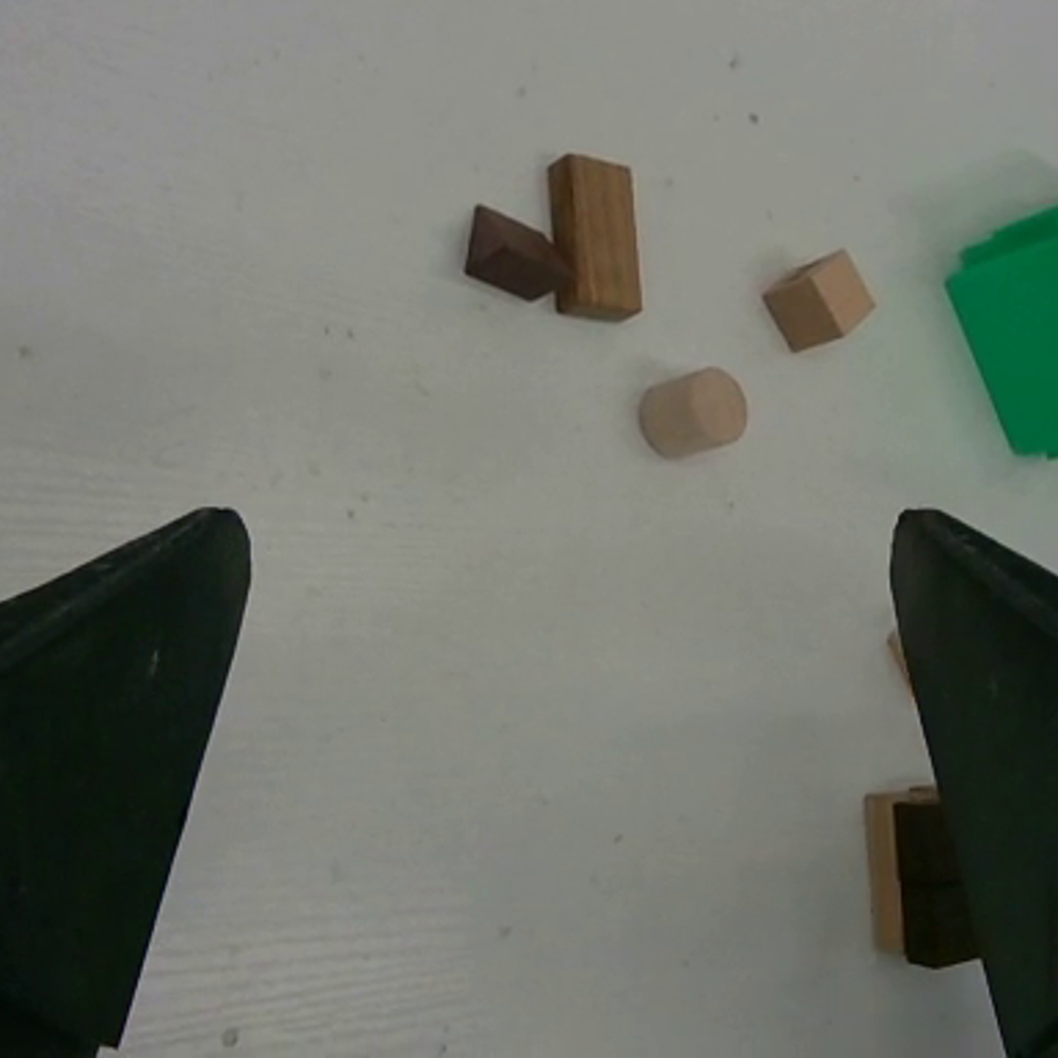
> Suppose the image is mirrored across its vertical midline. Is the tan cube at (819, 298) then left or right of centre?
Left
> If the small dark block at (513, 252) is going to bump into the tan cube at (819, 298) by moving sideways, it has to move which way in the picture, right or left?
Right
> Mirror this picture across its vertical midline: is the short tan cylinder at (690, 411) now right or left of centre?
Left
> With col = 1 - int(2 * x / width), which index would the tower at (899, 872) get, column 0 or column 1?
Column 0
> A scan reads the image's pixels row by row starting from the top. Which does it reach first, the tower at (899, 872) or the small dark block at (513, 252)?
The small dark block
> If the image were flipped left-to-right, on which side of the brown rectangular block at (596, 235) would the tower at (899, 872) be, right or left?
Left
